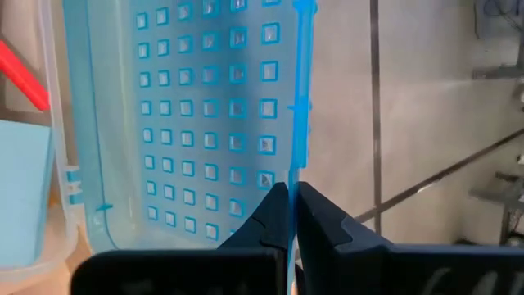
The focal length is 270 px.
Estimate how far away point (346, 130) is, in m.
1.42
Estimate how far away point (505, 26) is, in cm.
212.0
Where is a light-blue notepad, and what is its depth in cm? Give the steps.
Location: (24, 188)
Edges: (27, 124), (27, 265)
Apparent size = 265 - 124 = 141 px
Real size ≈ 8.5 cm
Distance = focal length · real size / apparent size = 270 · 8.5 / 141 = 16.3 cm
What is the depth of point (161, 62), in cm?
15.8
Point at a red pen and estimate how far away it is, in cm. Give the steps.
Location: (20, 75)
Edges: (14, 84), (29, 70)
Apparent size = √((29 - 14)² + (84 - 70)²) = 21 px
Real size ≈ 1.1 cm
Distance = focal length · real size / apparent size = 270 · 1.1 / 21 = 14.1 cm
